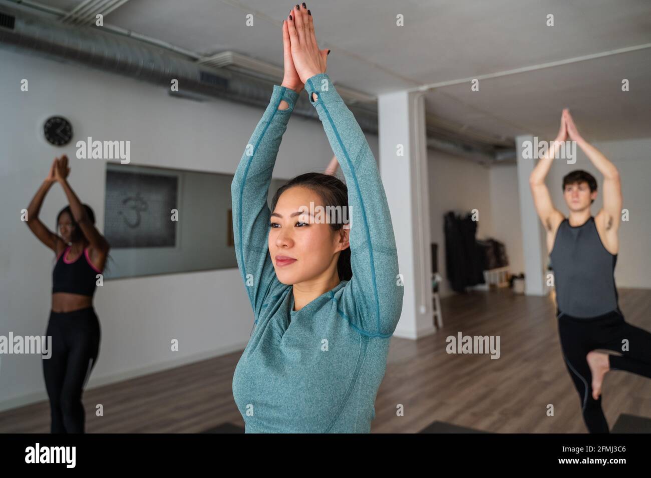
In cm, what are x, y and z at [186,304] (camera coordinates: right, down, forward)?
(-136, 64, 451)

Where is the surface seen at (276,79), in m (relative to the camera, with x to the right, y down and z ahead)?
(-0.47, -1.54, 4.47)

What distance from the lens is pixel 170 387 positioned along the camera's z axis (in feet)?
12.4

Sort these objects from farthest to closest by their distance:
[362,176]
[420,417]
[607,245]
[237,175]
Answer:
[420,417] → [607,245] → [237,175] → [362,176]

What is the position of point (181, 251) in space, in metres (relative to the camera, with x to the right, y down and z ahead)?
(-1.42, 0.12, 4.55)

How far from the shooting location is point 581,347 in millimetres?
2359

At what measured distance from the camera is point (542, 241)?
443 cm

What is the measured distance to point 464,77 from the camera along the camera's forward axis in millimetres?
4566

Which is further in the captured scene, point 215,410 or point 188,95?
point 188,95

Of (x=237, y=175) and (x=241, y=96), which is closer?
(x=237, y=175)

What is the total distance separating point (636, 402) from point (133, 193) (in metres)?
4.16

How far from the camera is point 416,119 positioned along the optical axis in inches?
203

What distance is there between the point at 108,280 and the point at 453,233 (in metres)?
6.21

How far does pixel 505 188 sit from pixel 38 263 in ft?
27.0

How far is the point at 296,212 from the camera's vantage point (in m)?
0.75

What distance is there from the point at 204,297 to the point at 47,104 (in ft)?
7.17

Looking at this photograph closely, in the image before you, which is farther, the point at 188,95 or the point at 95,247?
the point at 188,95

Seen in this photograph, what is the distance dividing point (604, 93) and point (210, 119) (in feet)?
11.0

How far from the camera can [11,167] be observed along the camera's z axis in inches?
133

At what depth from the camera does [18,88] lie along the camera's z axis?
11.2 feet

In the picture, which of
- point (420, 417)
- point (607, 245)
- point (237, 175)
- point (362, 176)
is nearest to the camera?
point (362, 176)

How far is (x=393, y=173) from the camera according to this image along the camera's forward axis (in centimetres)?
529

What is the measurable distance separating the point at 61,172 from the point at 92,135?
1886 millimetres
